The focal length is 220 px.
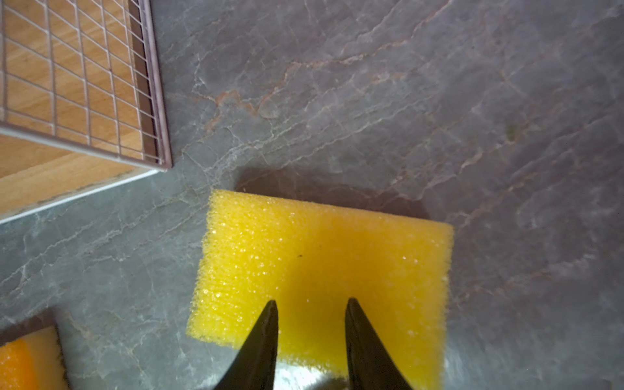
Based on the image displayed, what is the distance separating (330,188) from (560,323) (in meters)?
0.123

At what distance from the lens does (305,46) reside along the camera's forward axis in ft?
0.451

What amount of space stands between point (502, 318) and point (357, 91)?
13.2 cm

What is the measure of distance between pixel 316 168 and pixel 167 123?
0.104 m

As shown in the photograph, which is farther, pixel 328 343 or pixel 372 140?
pixel 372 140

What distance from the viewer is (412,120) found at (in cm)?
12.3

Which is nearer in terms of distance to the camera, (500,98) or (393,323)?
(393,323)

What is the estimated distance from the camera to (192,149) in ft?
0.461

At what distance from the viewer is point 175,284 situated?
132 mm

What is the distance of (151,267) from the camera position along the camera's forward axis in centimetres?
13.6

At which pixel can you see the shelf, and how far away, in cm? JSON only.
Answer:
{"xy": [156, 101], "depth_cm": 14.4}

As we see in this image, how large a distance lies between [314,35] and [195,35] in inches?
3.25

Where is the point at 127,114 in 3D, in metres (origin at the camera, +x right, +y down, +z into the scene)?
(-0.110, -0.043, 0.133)

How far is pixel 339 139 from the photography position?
128mm

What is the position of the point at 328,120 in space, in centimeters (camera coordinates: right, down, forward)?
(1.2, -3.9, 13.0)

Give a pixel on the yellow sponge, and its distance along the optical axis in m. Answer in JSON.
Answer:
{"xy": [321, 257], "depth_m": 0.101}

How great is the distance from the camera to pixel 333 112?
13.0 centimetres

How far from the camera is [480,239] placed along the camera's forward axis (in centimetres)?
11.1
